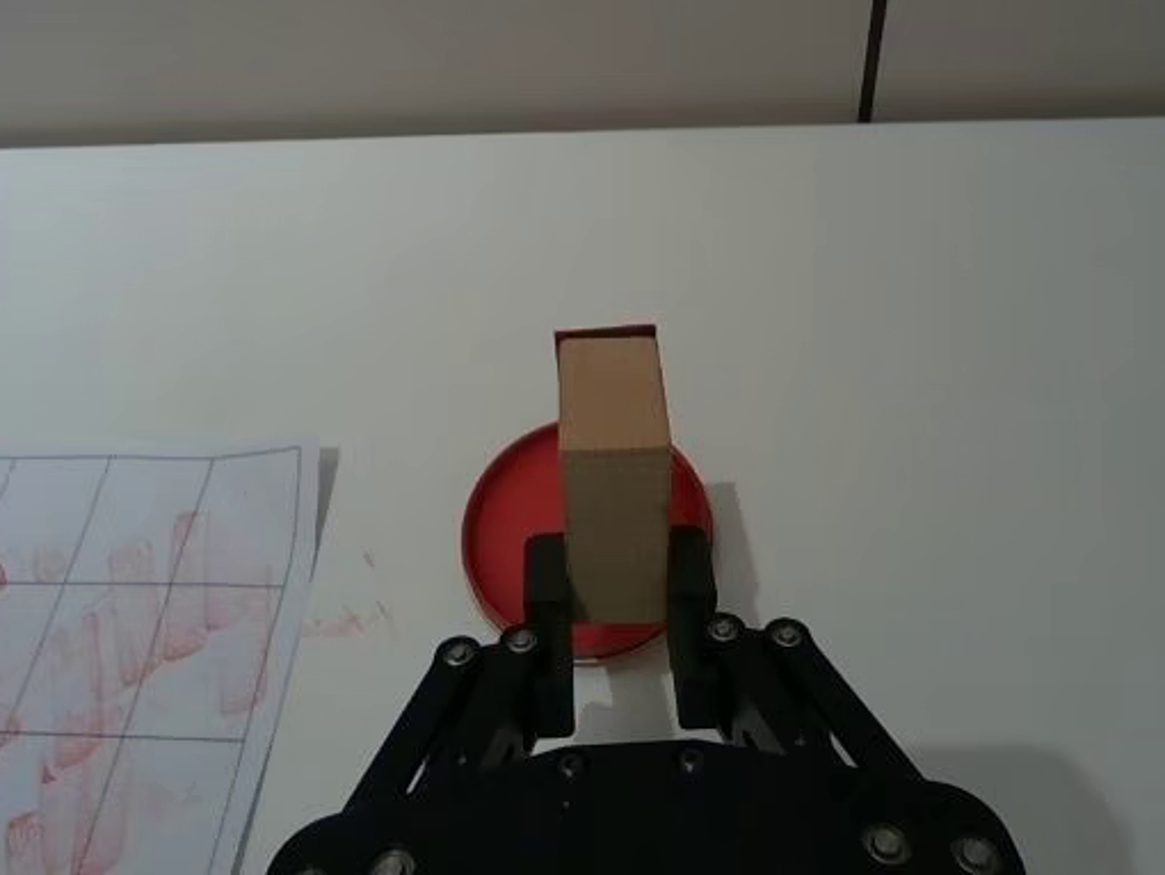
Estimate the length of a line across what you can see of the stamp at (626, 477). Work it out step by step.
Actual size ≈ 1.9 cm
Opposite edges: (562, 481), (672, 475)
Size in pixels = √((672 − 562)² + (481 − 475)²) = 110 px
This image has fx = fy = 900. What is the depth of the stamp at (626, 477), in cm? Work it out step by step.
Distance = focal length × actual size / size in pixels = 900 × 1.9 / 110 = 15.5 cm
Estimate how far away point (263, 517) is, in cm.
27.3
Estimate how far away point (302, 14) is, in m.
0.330
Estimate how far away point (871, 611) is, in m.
0.239
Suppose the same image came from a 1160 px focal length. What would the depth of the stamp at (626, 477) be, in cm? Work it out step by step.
Distance = focal length × actual size / size in pixels = 1160 × 1.9 / 110 = 20.0 cm
